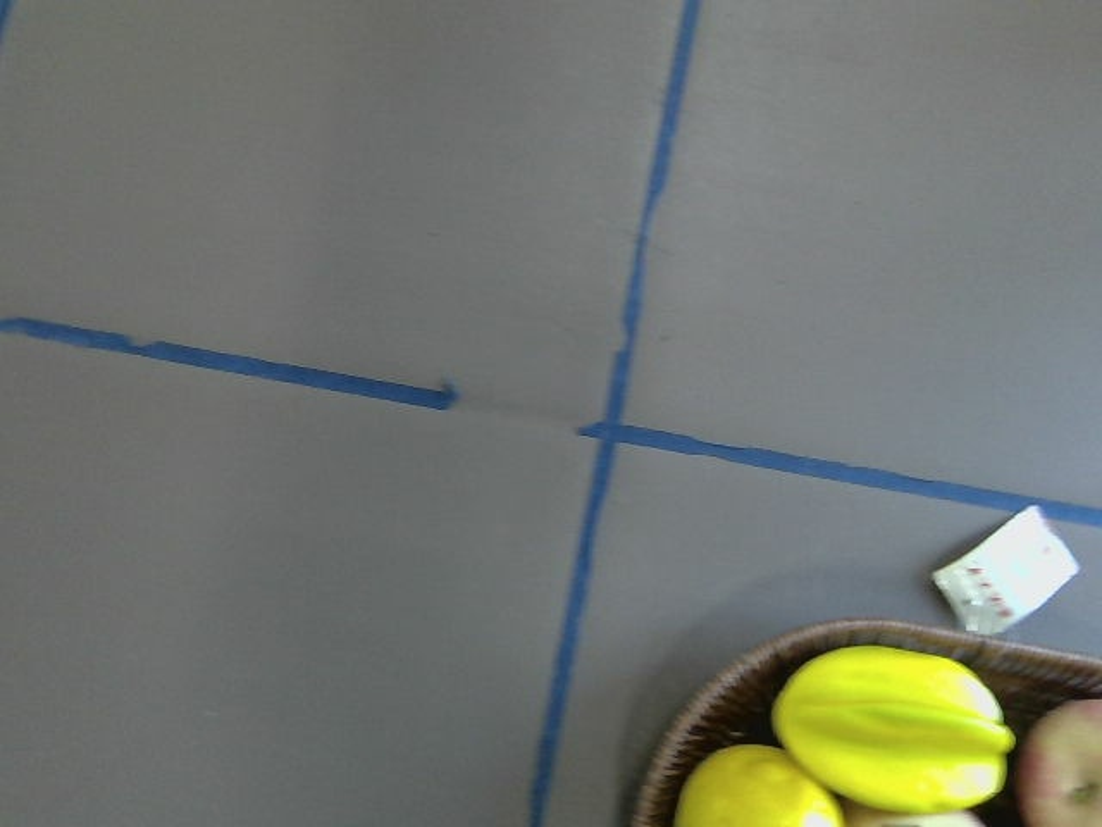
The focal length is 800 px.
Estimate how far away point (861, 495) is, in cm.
43.8
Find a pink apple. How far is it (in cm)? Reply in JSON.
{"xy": [1058, 776], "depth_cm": 36.3}
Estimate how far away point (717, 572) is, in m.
0.430
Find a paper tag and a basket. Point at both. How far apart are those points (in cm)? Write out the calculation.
Paper tag: at (1020, 567), depth ≈ 42.7 cm
Basket: at (1030, 679), depth ≈ 39.2 cm
Offset in the image plane ≈ 5.1 cm
Depth offset = 42.7 − 39.2 = 3.5 cm
Distance = √(offset in the image plane² + depth offset²) = √(5.1² + 3.5²) = 6.2 cm
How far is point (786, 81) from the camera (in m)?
0.471
